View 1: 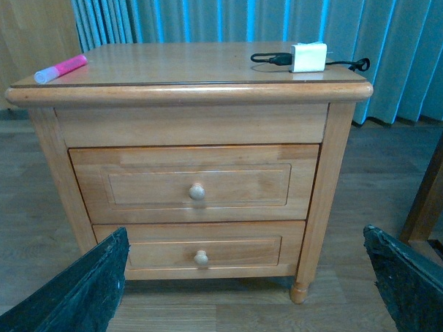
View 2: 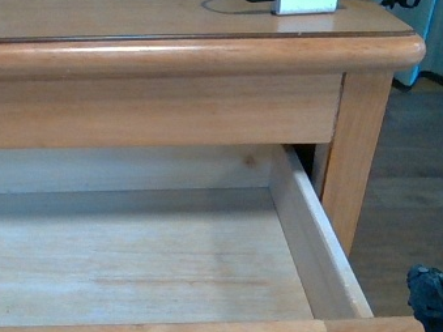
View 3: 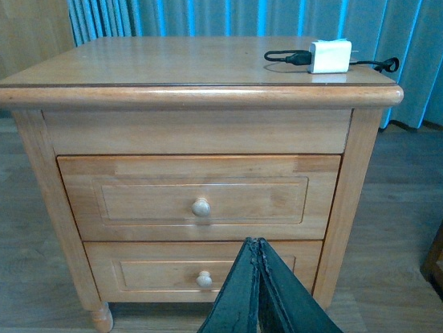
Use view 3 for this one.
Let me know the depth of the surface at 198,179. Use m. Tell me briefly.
0.428 metres from the camera.
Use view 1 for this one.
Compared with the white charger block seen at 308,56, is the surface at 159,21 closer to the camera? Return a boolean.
False
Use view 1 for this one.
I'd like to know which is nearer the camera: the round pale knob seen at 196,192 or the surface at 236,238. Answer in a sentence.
It looks like the round pale knob seen at 196,192 is nearer.
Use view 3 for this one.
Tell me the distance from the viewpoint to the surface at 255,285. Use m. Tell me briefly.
Close to 0.077 metres.
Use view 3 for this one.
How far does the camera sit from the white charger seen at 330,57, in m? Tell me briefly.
0.403 metres from the camera.
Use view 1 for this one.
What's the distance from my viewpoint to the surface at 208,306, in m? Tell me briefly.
The camera is 0.642 metres from the surface at 208,306.
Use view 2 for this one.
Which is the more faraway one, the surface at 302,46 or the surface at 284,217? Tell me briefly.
I think the surface at 284,217.
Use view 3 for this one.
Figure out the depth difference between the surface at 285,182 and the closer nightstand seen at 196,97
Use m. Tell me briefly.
It's 0.068 metres deeper.
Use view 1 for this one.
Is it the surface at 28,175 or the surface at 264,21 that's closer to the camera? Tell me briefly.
Should be the surface at 28,175.
